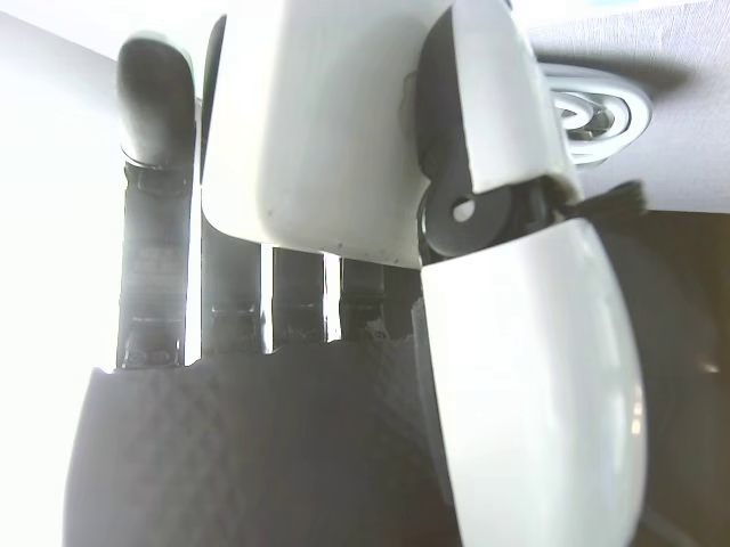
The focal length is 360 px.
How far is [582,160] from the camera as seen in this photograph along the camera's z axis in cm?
21.4
